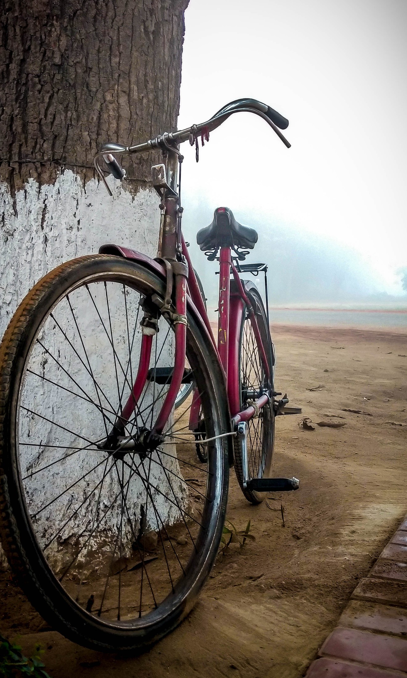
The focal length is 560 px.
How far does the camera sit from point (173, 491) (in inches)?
86.6

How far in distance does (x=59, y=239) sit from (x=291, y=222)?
480 inches

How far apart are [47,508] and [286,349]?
21.1 feet

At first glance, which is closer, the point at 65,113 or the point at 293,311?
the point at 65,113

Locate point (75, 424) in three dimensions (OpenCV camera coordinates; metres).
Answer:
(-0.43, 0.29, 1.91)

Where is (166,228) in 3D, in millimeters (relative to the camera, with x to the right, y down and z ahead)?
(-108, -327, 1635)

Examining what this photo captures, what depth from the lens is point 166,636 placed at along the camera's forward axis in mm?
1420

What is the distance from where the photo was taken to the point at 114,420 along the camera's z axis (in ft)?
6.49

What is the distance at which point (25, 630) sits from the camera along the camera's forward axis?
1501 millimetres

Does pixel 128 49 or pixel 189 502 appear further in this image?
pixel 189 502

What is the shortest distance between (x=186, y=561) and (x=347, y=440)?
1965mm

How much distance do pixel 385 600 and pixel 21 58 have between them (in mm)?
1981

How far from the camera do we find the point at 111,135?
1.92 meters

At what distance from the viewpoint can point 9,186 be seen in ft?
6.04

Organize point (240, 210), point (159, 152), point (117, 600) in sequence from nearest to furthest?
point (117, 600) < point (159, 152) < point (240, 210)

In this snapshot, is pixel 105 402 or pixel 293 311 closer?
pixel 105 402

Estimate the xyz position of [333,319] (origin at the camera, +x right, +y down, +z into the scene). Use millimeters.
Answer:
(2945, -453, 12495)

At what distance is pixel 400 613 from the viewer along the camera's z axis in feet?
4.77

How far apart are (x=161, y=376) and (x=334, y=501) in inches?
47.7

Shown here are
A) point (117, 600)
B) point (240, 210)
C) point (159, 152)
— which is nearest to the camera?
point (117, 600)

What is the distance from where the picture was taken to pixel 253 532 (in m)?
2.24

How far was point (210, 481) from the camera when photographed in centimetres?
171

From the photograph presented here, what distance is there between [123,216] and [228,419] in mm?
805
